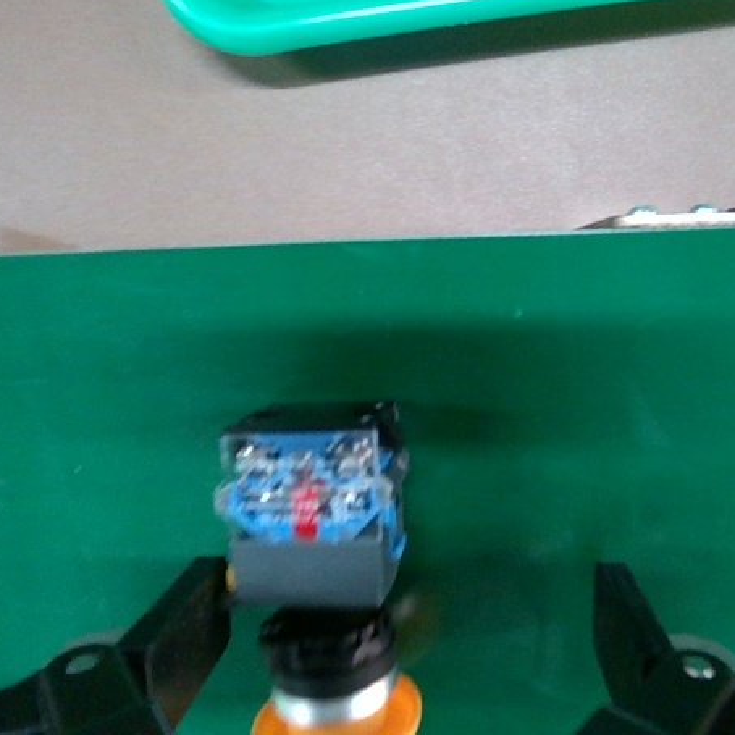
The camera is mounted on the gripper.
Up or down from the gripper's aim in the wrist cam: how far to the green tray located at column 247, row 7 (centimeters)?
=> 16.1 centimeters up
Is the green tray located at column 247, row 7 to the gripper's left or to its right?
=> left
Quick check: fingertips to the green tray located at column 247, row 7, along the approach axis, how far (centimeters)?
=> 4.6 centimeters
